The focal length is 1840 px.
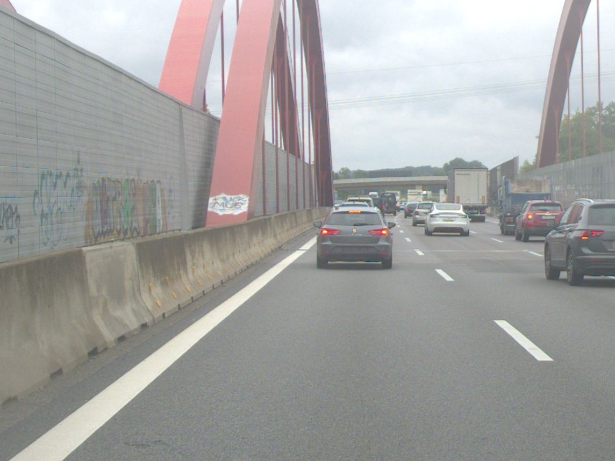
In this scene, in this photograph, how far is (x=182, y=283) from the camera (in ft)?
83.2

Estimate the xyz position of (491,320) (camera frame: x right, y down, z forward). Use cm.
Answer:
(238, 115, 2370)

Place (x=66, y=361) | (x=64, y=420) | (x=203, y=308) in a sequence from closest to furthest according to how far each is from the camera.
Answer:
(x=64, y=420) < (x=66, y=361) < (x=203, y=308)

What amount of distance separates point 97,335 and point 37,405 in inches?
146

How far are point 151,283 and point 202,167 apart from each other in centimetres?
3638

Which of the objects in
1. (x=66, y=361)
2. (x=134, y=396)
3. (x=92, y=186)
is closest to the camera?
(x=134, y=396)

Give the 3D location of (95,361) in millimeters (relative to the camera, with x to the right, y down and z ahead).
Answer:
(-1908, 1180, 16735)

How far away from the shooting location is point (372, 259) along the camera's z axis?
4002 centimetres

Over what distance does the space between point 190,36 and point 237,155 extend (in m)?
10.8

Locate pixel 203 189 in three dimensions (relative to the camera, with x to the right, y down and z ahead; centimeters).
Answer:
(-329, -129, 5834)

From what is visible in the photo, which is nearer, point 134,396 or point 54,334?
point 134,396

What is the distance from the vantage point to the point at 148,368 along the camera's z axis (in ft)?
54.3

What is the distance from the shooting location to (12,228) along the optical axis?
28.4 metres

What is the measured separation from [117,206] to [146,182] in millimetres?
5454

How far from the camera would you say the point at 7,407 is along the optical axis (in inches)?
512

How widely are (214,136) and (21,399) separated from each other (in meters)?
50.1

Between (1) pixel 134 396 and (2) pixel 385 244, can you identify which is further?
(2) pixel 385 244

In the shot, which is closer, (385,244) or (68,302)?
(68,302)

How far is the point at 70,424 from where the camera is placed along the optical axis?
41.3 ft

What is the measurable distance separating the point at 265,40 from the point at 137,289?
5320 cm

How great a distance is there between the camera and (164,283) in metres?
23.3

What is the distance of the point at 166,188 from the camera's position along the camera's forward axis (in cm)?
4966

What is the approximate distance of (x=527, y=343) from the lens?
781 inches
